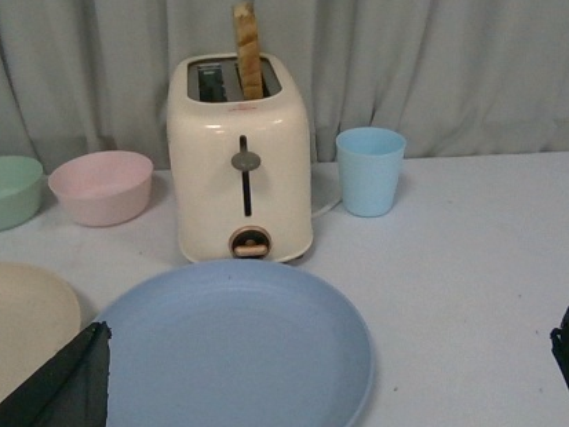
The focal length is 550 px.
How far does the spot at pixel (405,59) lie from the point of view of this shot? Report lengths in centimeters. 65.1 centimeters.
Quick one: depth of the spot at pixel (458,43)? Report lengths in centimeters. 65.2 centimeters.
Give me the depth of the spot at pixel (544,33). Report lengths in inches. 25.8 inches.
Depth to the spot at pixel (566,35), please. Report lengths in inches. 25.7 inches.
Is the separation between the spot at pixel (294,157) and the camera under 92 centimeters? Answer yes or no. Yes.
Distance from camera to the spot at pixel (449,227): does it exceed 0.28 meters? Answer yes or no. Yes.
